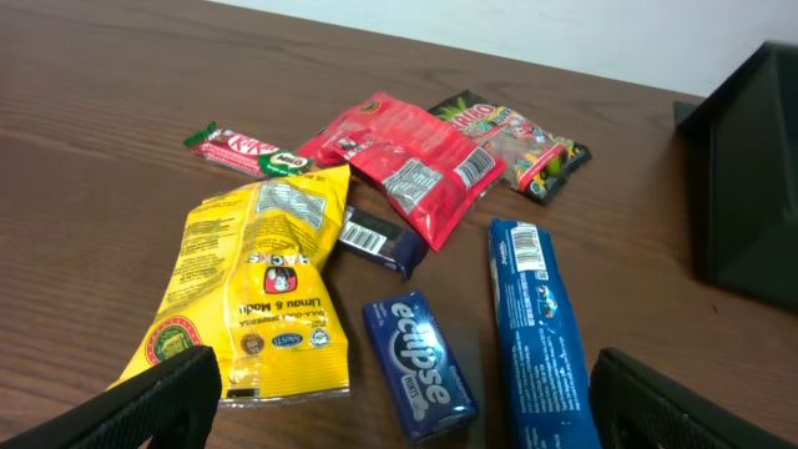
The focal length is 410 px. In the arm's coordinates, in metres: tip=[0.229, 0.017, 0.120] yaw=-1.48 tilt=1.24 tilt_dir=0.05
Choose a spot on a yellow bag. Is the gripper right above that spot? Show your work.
Yellow bag: at (245, 304)
Spot straight below the gripper: below the picture
Gap right in the picture: about -0.066 m
Gap up in the picture: about 0.070 m
Picture right, in the arm's axes = (cos(yaw), sin(yaw)) = (cos(-1.48), sin(-1.48)) = (0.091, -0.996)
Picture up, in the arm's axes = (-sin(yaw), cos(yaw)) = (0.996, 0.091)
Move = gap right * picture right + gap up * picture up = -0.066 * (0.091, -0.996) + 0.070 * (0.996, 0.091) = (0.064, 0.072) m
Goal = tip + move = (0.229, 0.017) + (0.064, 0.072) = (0.293, 0.089) m
Distance to move = sqrt(0.064^2 + 0.072^2) = 0.096 m
Lined up (within 0.02 m)? 0.096 >= 0.02, so no
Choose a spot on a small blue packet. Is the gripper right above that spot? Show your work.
Small blue packet: at (544, 368)
Spot straight below the gripper: below the picture
Gap right in the picture: about 0.088 m
Gap up in the picture: about 0.051 m
Picture right, in the arm's axes = (cos(yaw), sin(yaw)) = (cos(-1.48), sin(-1.48)) = (0.091, -0.996)
Picture up, in the arm's axes = (-sin(yaw), cos(yaw)) = (0.996, 0.091)
Move = gap right * picture right + gap up * picture up = 0.088 * (0.091, -0.996) + 0.051 * (0.996, 0.091) = (0.059, -0.083) m
Goal = tip + move = (0.229, 0.017) + (0.059, -0.083) = (0.288, -0.066) m
Distance to move = sqrt(0.059^2 + (-0.083)^2) = 0.102 m
Lined up (within 0.02 m)? 0.102 >= 0.02, so no
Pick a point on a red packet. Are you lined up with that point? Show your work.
Red packet: at (433, 170)
Spot straight below the gripper: below the picture
Gap right in the picture: about 0.037 m
Gap up in the picture: about 0.207 m
Picture right, in the arm's axes = (cos(yaw), sin(yaw)) = (cos(-1.48), sin(-1.48)) = (0.091, -0.996)
Picture up, in the arm's axes = (-sin(yaw), cos(yaw)) = (0.996, 0.091)
Move = gap right * picture right + gap up * picture up = 0.037 * (0.091, -0.996) + 0.207 * (0.996, 0.091) = (0.210, -0.018) m
Goal = tip + move = (0.229, 0.017) + (0.210, -0.018) = (0.439, -0.001) m
Distance to move = sqrt(0.210^2 + (-0.018)^2) = 0.211 m
Lined up (within 0.02 m)? 0.211 >= 0.02, so no
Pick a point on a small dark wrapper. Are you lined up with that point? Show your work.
Small dark wrapper: at (372, 237)
Spot straight below the gripper: below the picture
Gap right in the picture: about -0.005 m
Gap up in the picture: about 0.148 m
Picture right, in the arm's axes = (cos(yaw), sin(yaw)) = (cos(-1.48), sin(-1.48)) = (0.091, -0.996)
Picture up, in the arm's axes = (-sin(yaw), cos(yaw)) = (0.996, 0.091)
Move = gap right * picture right + gap up * picture up = -0.005 * (0.091, -0.996) + 0.148 * (0.996, 0.091) = (0.147, 0.018) m
Goal = tip + move = (0.229, 0.017) + (0.147, 0.018) = (0.376, 0.035) m
Distance to move = sqrt(0.147^2 + 0.018^2) = 0.148 m
Lined up (within 0.02 m)? 0.148 >= 0.02, so no
